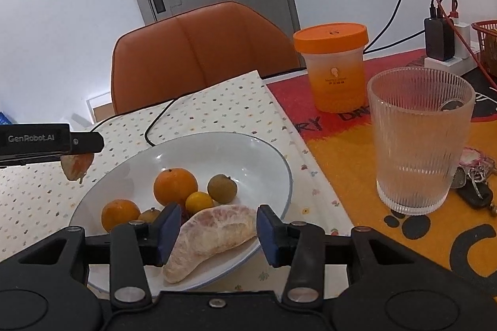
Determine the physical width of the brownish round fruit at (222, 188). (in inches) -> I'd say 1.1 inches.
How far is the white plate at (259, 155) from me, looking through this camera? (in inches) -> Around 11.0 inches.
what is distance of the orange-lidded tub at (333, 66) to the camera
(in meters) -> Its depth is about 0.340 meters.
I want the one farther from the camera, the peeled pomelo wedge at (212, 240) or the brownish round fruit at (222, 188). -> The brownish round fruit is farther.
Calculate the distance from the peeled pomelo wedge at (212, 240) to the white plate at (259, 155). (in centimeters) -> Roughly 9.9 centimeters in a straight line.
